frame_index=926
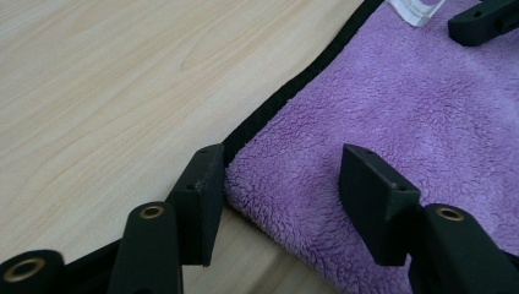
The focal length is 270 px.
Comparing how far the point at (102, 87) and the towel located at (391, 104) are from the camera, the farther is the point at (102, 87).
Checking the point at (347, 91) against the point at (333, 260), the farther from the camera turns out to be the point at (347, 91).
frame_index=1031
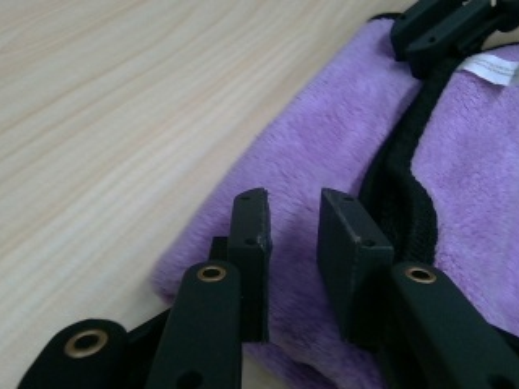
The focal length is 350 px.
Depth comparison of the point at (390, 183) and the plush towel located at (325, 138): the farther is the plush towel located at (325, 138).
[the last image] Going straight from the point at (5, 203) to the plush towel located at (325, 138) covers 13.9cm.
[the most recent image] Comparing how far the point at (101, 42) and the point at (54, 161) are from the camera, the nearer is the point at (54, 161).
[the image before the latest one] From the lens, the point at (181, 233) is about 6.9cm away.
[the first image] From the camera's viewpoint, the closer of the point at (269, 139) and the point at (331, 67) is the point at (269, 139).
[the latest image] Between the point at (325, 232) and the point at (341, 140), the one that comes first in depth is the point at (325, 232).
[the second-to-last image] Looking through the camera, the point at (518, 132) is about 10.8cm away.
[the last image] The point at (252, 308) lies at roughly 7.8cm from the camera.
